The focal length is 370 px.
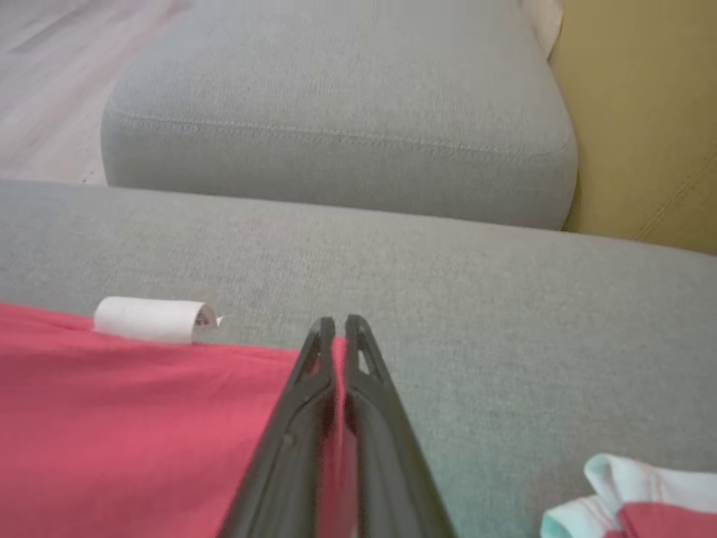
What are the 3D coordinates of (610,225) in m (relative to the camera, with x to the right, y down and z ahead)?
(0.265, -0.045, 0.405)

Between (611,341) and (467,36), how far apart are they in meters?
0.452

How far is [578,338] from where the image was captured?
0.199 meters

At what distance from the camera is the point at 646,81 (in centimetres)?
36.6

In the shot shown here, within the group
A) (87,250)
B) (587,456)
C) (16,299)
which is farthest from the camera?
(87,250)

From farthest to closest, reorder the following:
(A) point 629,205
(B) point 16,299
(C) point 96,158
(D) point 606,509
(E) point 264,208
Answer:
(C) point 96,158, (A) point 629,205, (E) point 264,208, (B) point 16,299, (D) point 606,509

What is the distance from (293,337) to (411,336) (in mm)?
59

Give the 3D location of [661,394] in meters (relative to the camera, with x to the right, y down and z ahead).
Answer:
(0.148, 0.062, 0.180)

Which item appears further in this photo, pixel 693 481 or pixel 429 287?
pixel 429 287

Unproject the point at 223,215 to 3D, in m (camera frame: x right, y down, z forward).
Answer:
(-0.095, -0.037, 0.256)

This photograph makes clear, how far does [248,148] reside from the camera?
15.41 inches

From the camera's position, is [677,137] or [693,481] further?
[677,137]

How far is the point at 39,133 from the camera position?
0.933 m

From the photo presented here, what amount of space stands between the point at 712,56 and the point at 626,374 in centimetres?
28.4

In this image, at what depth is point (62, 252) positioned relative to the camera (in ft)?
0.682

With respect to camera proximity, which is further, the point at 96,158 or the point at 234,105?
the point at 96,158

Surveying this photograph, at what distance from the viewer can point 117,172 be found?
41.8 centimetres

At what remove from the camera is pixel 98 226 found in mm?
231

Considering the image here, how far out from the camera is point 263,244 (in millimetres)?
229

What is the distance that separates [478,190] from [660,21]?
8.55 inches

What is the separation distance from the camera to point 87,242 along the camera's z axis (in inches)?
8.56

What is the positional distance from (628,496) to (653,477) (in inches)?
0.60

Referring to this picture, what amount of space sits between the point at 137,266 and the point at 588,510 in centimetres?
23.4
